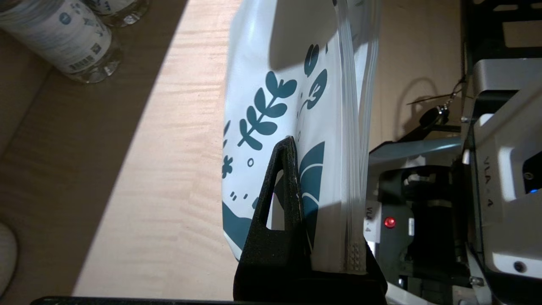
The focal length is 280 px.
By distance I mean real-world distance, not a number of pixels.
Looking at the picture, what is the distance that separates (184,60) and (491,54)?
1.395 ft

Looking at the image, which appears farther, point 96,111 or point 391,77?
point 391,77

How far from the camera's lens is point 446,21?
1166 mm

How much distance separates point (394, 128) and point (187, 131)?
37.69 inches

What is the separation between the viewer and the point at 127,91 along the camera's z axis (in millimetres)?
298

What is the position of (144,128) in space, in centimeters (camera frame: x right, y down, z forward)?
(-13.0, -2.9, 27.6)

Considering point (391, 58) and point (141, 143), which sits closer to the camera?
point (141, 143)

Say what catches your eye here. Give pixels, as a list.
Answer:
- bag (288,84)

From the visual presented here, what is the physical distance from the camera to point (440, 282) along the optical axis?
0.671 meters

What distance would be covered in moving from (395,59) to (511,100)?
0.951 meters

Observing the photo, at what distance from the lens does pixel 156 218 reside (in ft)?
0.780

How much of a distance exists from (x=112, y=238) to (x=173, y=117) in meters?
0.124

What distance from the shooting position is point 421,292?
64.7 centimetres

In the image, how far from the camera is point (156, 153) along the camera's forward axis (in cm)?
26.2

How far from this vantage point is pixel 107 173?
263 millimetres

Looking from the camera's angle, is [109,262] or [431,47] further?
[431,47]

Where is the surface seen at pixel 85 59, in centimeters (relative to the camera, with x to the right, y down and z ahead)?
(-19.2, -10.0, 27.7)

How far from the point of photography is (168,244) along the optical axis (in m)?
0.228
